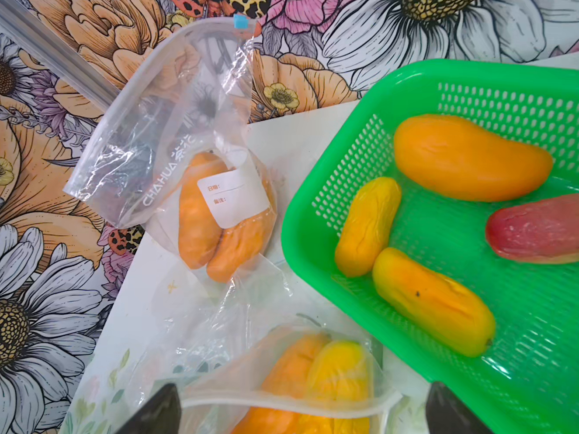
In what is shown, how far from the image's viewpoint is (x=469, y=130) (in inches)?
11.71

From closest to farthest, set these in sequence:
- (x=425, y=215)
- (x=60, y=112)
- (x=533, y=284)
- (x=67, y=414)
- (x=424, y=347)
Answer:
(x=424, y=347)
(x=533, y=284)
(x=425, y=215)
(x=67, y=414)
(x=60, y=112)

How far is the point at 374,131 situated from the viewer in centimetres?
35.4

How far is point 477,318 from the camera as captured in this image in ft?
0.804

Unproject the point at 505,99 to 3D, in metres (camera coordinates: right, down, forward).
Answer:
(0.206, -0.104, 0.274)

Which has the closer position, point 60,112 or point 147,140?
point 147,140

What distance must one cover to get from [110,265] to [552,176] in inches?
29.71

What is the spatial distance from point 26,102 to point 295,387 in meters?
0.637

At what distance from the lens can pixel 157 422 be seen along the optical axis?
79mm

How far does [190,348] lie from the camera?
44.1 centimetres

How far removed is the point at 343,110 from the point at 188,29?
0.884 feet

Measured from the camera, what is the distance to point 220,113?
0.337m

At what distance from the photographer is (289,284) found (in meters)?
0.404

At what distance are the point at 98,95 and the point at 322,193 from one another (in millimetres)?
532

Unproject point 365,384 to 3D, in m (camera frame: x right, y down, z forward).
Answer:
(0.066, 0.136, 0.249)

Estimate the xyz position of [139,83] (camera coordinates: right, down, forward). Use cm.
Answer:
(-14.1, -11.7, 28.8)

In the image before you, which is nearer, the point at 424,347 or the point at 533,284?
the point at 424,347

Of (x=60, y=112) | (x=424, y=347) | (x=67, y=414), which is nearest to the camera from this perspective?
(x=424, y=347)

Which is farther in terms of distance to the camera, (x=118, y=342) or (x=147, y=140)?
(x=118, y=342)

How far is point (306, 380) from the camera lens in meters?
0.260

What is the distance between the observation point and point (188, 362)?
0.431 m

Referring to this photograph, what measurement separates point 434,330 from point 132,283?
1.788 ft

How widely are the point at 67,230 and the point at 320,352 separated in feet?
1.837
